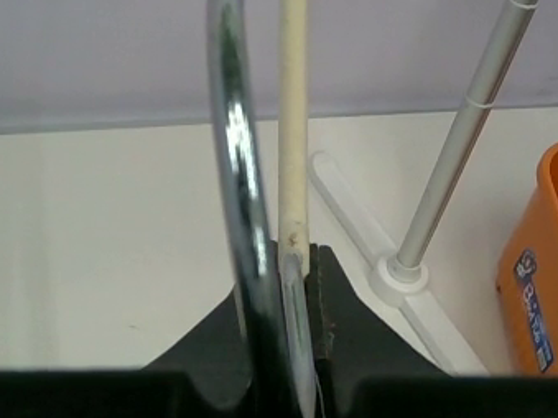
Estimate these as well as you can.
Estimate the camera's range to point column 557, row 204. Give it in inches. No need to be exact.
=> 22in
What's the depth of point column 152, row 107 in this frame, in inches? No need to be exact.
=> 31in
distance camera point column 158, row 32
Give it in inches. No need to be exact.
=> 28in
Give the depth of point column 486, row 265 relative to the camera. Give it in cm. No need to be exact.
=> 72cm
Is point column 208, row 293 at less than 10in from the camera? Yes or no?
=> No
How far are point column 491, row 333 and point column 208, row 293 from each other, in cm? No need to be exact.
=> 29cm
